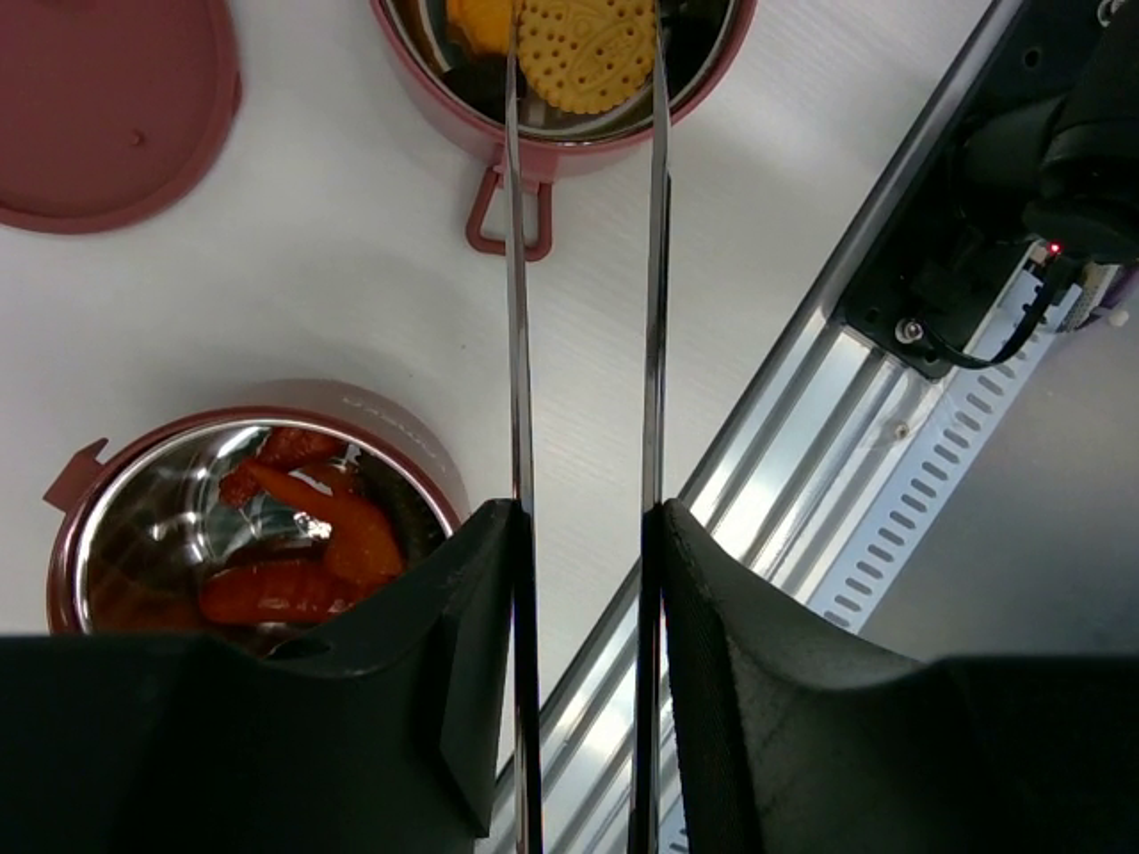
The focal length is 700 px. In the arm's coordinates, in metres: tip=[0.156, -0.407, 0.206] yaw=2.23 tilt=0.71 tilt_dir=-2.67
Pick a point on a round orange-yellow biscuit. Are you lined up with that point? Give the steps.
Round orange-yellow biscuit: at (588, 52)
Going straight down, the gripper lands at: (523, 400)
Error right in the picture ≈ 0.018 m
Error up in the picture ≈ 0.126 m
Picture right, in the arm's axes = (cos(yaw), sin(yaw)) = (cos(2.23), sin(2.23)) = (-0.612, 0.790)
Picture up, in the arm's axes = (-sin(yaw), cos(yaw)) = (-0.790, -0.612)
Move = error right × picture right + error up × picture up = 0.018 × (-0.612, 0.790) + 0.126 × (-0.790, -0.612) = (-0.111, -0.063) m
New position = tip + move = (0.156, -0.407) + (-0.111, -0.063) = (0.045, -0.470) m
Length of the move = √((-0.111)² + (-0.063)²) = 0.128 m
Lined up (within 0.02 m)? 0.128 ≥ 0.02, so no
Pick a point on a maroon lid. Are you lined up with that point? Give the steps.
Maroon lid: at (120, 89)
Going straight down, the gripper lands at: (523, 400)
Error right in the picture ≈ -0.162 m
Error up in the picture ≈ 0.133 m
Picture right, in the arm's axes = (cos(yaw), sin(yaw)) = (cos(2.23), sin(2.23)) = (-0.612, 0.790)
Picture up, in the arm's axes = (-sin(yaw), cos(yaw)) = (-0.790, -0.612)
Move = error right × picture right + error up × picture up = -0.162 × (-0.612, 0.790) + 0.133 × (-0.790, -0.612) = (-0.006, -0.209) m
New position = tip + move = (0.156, -0.407) + (-0.006, -0.209) = (0.150, -0.616) m
Length of the move = √((-0.006)² + (-0.209)²) = 0.209 m
Lined up (within 0.02 m)? 0.209 ≥ 0.02, so no
